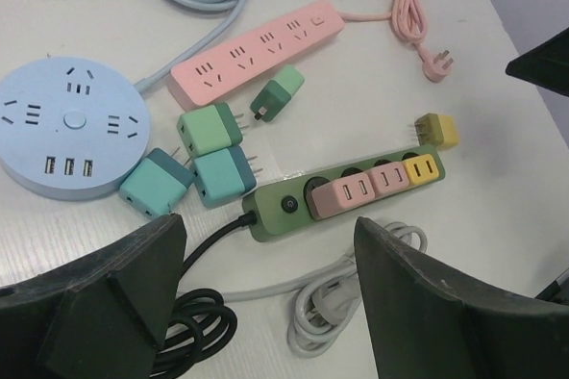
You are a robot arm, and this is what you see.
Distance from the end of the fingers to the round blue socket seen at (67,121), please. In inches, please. around 8.0 inches
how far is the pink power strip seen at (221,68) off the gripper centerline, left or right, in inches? left by 2.1 inches
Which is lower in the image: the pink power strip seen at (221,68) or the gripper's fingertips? the gripper's fingertips
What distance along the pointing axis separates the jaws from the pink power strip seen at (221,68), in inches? around 8.6 inches
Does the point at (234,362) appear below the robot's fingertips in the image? yes
